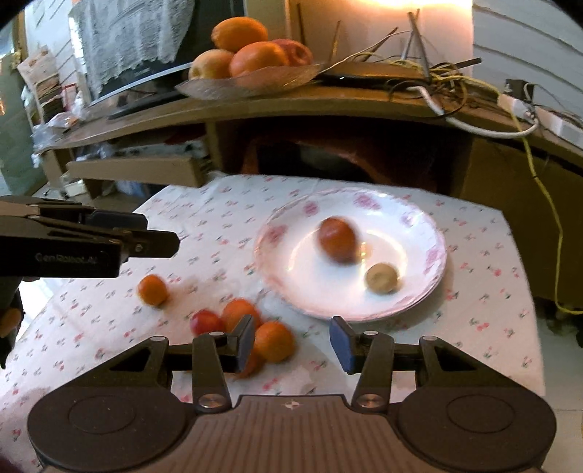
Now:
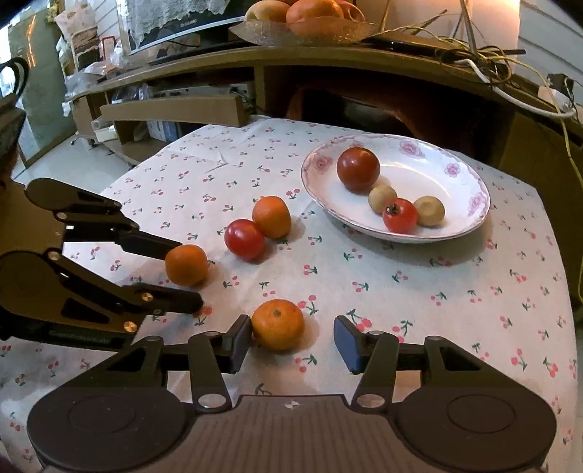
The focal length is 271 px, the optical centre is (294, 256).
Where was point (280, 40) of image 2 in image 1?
[226, 95]
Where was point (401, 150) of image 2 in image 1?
[355, 204]
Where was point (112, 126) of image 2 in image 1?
[80, 181]
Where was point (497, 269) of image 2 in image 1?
[457, 321]
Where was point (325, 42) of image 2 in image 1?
[272, 92]
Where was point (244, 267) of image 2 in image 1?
hidden
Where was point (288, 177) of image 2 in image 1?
[246, 247]
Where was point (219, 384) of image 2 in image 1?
on the gripper
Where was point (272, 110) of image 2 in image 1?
[229, 161]
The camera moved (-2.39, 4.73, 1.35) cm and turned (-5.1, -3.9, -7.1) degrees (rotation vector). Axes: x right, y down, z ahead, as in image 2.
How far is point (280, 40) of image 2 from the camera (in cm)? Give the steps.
Match in image 1: (226, 95)
Lens distortion: too large to triangulate
Depth ≈ 30.8 cm
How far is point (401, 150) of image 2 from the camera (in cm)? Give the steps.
Match in image 1: (355, 204)
Lens distortion: too large to triangulate
Depth ≈ 28.5 cm
